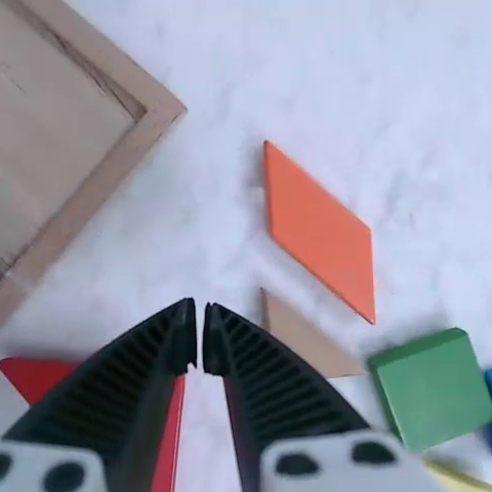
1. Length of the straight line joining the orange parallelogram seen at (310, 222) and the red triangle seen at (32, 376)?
About 4.5 inches
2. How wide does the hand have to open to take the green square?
About 1.4 inches
